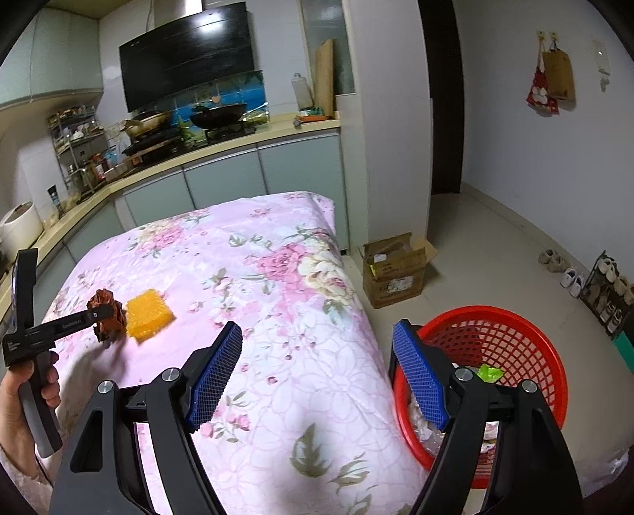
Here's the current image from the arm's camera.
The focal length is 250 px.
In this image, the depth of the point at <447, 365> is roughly 75 mm.
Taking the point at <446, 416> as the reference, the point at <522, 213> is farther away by 1390 mm.
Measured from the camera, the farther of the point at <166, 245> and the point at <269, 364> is the point at <166, 245>.
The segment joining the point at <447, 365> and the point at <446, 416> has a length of 24 mm.
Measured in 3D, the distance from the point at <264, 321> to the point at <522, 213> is 2093 mm.
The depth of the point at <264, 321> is 253 mm.
